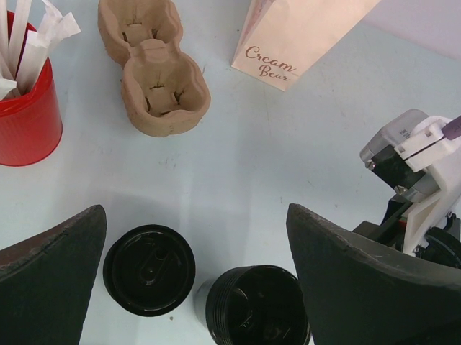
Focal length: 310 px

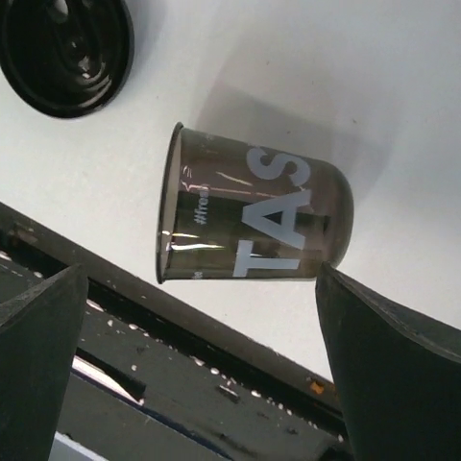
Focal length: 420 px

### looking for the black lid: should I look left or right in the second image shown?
left

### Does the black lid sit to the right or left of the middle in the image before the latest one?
left

